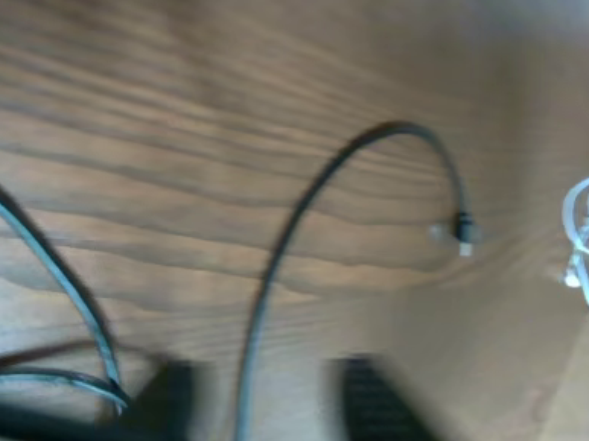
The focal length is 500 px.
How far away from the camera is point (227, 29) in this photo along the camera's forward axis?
0.190 metres

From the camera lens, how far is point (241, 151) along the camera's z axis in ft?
0.703

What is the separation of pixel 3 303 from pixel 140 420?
0.124 m

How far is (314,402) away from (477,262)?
195 millimetres

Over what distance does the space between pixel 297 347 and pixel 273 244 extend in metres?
0.076

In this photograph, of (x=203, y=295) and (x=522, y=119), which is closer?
(x=203, y=295)

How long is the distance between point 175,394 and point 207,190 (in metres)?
0.136

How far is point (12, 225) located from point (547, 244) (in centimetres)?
52.5

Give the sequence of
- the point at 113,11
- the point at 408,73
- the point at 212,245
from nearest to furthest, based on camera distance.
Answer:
the point at 113,11
the point at 212,245
the point at 408,73

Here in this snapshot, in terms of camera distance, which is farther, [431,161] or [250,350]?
[431,161]

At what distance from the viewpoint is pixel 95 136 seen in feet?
0.549

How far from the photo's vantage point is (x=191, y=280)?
218 mm

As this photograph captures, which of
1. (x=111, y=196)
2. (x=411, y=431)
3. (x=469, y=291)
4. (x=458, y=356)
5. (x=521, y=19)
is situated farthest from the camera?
(x=458, y=356)

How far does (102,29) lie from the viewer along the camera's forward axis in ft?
0.517

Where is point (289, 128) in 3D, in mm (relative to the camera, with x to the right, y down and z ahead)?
(-3, -43, 230)

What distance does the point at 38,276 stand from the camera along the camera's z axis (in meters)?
0.169

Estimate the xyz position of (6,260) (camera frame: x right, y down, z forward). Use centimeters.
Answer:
(-9.6, 1.3, 16.0)

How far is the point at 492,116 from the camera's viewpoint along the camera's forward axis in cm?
36.4

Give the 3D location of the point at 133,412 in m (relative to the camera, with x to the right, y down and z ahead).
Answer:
(-0.023, 0.027, 0.070)

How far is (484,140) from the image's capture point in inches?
14.42

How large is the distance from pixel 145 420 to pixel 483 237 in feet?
1.297

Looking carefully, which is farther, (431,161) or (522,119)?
(522,119)

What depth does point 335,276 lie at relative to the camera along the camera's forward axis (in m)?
0.291
